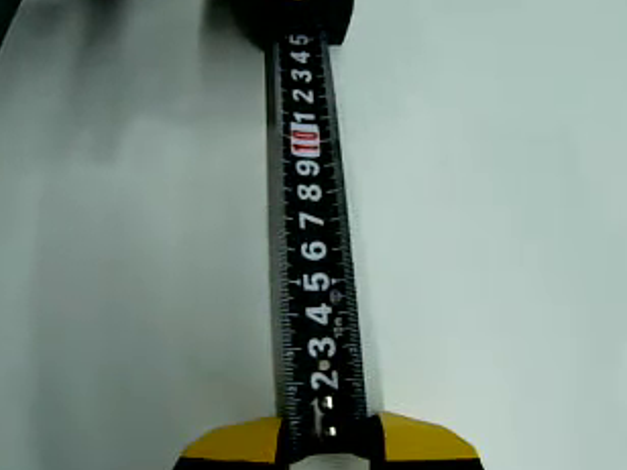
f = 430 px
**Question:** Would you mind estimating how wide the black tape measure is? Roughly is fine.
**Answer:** Approximately 22 mm.

